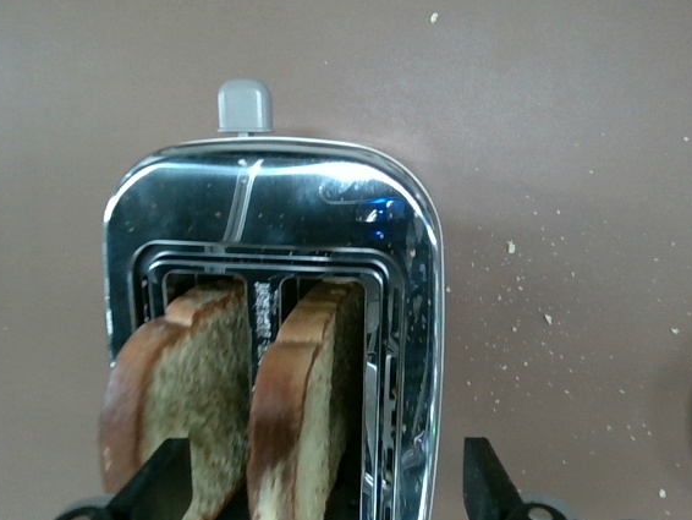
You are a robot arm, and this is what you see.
From this vantage point, how far off is pixel column 223, row 167? about 7.5 inches
Is it more than 5.4 inches from the camera to pixel column 330, row 4? (yes/no) yes
Could you estimate how far pixel column 364, row 313 is from the camera? about 7.8 inches
Give me the depth of pixel column 618, row 3. about 12.6 inches
